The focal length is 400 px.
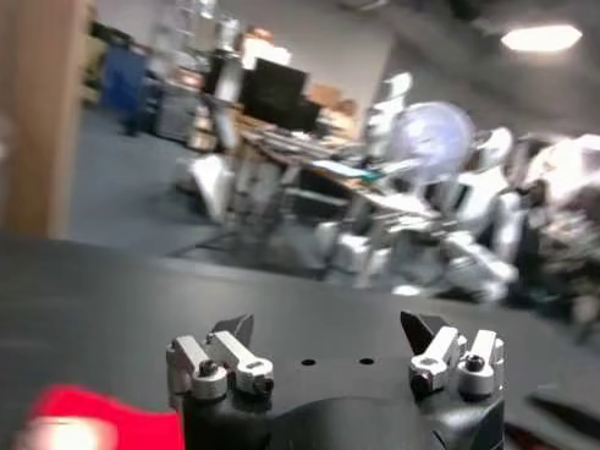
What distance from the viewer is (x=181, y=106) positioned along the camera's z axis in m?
5.79

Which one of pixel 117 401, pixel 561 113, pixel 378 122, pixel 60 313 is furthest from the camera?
pixel 561 113

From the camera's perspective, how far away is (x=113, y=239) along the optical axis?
245.1 centimetres

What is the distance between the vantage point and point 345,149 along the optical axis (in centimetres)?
322.2

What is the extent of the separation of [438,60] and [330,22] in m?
1.94

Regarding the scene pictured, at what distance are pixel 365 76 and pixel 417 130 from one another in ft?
18.94

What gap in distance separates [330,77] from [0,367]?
7.36 meters

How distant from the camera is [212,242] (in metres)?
2.78

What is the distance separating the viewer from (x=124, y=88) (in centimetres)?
679.2

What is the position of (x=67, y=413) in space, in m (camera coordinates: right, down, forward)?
(-0.167, 0.135, 0.291)

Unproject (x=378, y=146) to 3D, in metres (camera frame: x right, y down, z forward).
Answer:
(0.577, -0.580, 2.942)

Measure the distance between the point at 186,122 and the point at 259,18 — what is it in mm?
2613

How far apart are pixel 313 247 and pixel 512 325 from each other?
261.7 cm

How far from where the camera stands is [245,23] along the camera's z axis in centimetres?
704.9

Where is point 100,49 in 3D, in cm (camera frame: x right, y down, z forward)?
(-324.7, -285.7, 661.6)

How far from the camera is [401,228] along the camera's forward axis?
2.03 metres

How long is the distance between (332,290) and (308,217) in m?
3.51

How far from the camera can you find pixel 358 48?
6901mm

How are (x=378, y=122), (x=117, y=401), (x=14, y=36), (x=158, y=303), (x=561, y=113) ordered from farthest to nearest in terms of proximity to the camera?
(x=561, y=113) → (x=378, y=122) → (x=14, y=36) → (x=158, y=303) → (x=117, y=401)

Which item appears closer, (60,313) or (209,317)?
(60,313)

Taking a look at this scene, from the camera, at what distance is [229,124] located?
374.1 centimetres

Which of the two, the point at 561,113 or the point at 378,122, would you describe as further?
the point at 561,113

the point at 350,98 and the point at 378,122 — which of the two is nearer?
the point at 378,122
